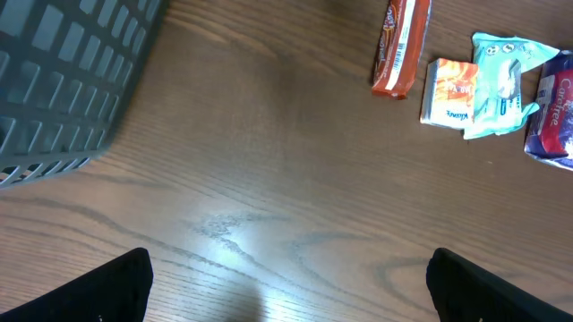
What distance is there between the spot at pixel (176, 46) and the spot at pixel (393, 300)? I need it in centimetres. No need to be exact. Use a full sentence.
distance from the spot at pixel (176, 46) to the spot at pixel (393, 300) is roughly 40 cm
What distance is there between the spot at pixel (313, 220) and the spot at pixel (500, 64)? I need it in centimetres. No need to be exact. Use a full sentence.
distance from the spot at pixel (313, 220) to the spot at pixel (500, 64) is roughly 28 cm
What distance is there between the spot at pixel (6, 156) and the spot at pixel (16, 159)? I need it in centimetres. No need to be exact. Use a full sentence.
distance from the spot at pixel (6, 156) to the spot at pixel (16, 159) is roughly 1 cm
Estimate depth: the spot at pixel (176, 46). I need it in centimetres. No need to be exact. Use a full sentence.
The camera depth at the spot at pixel (176, 46) is 33 cm.
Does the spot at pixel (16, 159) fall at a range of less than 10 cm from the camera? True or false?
false
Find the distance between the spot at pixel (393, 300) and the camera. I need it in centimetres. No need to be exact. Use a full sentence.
From the lens, the spot at pixel (393, 300) is about 36 cm away.
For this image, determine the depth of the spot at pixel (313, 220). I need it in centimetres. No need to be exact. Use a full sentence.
The spot at pixel (313, 220) appears at a camera distance of 35 cm.
